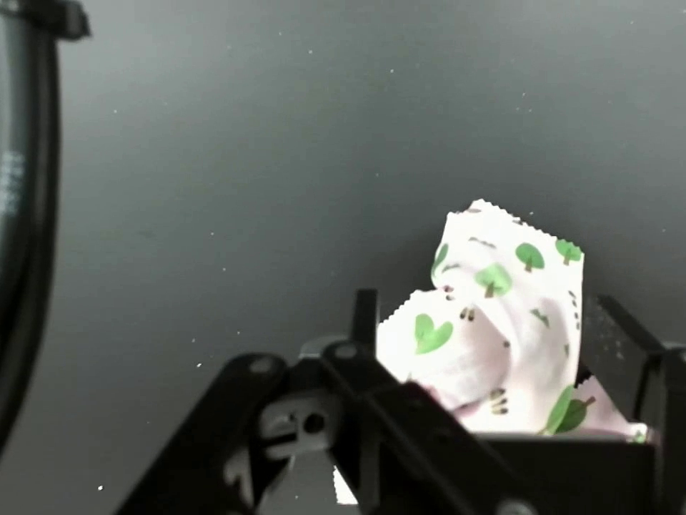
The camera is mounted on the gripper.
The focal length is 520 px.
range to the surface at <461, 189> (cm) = 23
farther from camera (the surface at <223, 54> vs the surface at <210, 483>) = surface at <223, 54>
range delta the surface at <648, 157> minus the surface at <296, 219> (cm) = -4
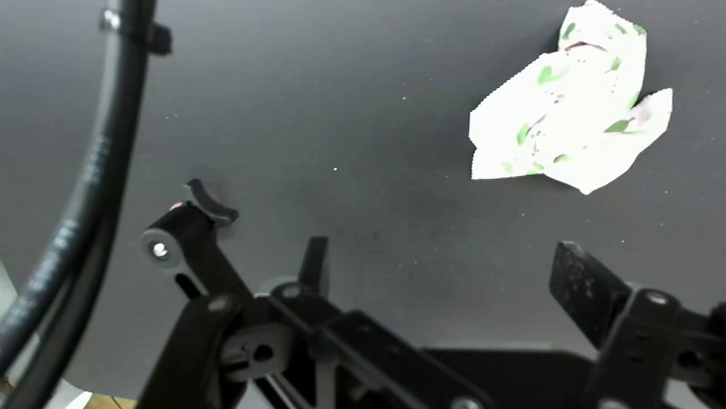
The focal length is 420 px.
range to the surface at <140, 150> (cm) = 47
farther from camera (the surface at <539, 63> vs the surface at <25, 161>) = surface at <25, 161>
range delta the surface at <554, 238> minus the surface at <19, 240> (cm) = -16
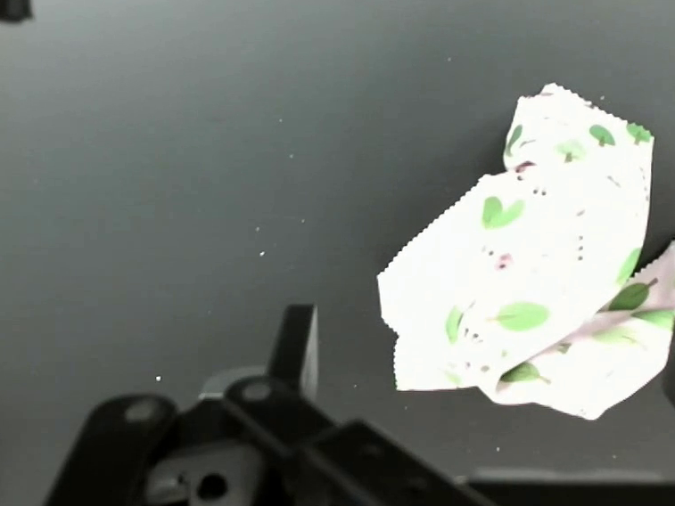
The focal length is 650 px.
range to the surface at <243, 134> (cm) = 32
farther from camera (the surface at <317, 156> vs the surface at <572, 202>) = surface at <317, 156>
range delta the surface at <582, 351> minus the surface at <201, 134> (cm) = -7
